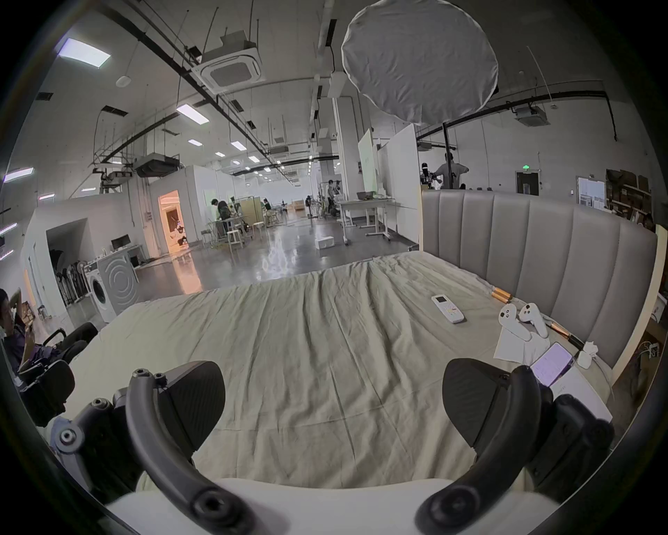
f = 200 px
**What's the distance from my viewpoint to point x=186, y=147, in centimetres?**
Estimated at 509.3cm.

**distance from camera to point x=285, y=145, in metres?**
It's 6.725m away.

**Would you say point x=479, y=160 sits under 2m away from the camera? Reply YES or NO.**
NO.

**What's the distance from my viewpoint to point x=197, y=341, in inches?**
Roughly 20.5in.

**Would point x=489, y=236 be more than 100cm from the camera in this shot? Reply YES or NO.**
NO.

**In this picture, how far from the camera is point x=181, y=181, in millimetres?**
Close to 5231mm.

